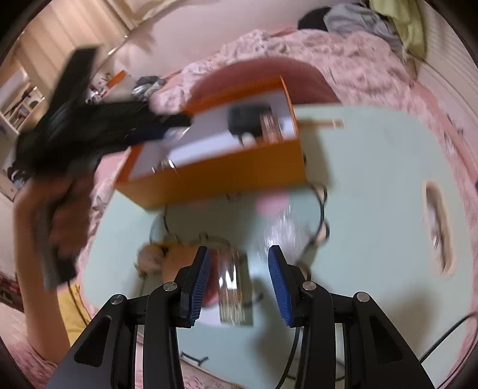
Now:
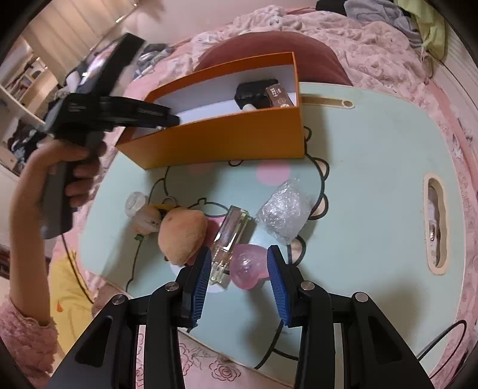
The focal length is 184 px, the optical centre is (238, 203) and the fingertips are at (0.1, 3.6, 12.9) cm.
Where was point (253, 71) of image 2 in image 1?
[245, 100]
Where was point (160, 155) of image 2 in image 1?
[159, 194]
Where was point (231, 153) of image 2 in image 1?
[229, 187]
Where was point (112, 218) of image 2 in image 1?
[114, 257]
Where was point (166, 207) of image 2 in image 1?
[168, 245]
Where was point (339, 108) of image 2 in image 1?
[332, 128]
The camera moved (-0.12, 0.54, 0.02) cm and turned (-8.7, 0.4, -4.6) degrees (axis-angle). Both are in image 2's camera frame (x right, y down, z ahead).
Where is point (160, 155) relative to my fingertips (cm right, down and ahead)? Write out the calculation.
In image 1: (159, 194)
Lens distortion: small
Without the rotation = (159, 194) rotated by (8.7, -0.4, 4.6) degrees = (158, 159)
Disparity in y = 159 − 155 = 4 px, too small to triangulate
Depth ≈ 21.9 cm
Right of the camera ≈ -10.2 cm
Down from the camera ≈ -6.2 cm
Offset = (right, down, depth) − fingertips = (-10.2, -6.2, 21.9) − (0.1, 3.6, 12.9) = (-10.3, -9.8, 9.0) cm
Between the fingers? no
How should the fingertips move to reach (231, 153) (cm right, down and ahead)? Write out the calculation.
In image 1: (229, 187)
Lens distortion: small
Without the rotation = (229, 187) rotated by (8.7, -0.4, 4.6) degrees = (230, 158)
Disparity in y = 158 − 153 = 5 px, too small to triangulate
Depth ≈ 19.5 cm
Right of the camera = (x − centre x) × depth ÷ focal length = (231 − 238) × 19.5 ÷ 184 = -0.7 cm
Down from the camera = (y − centre y) × depth ÷ focal length = (153 − 203) × 19.5 ÷ 184 = -5.3 cm
Offset = (right, down, depth) − fingertips = (-0.7, -5.3, 19.5) − (0.1, 3.6, 12.9) = (-0.8, -8.9, 6.6) cm
Between the fingers? no
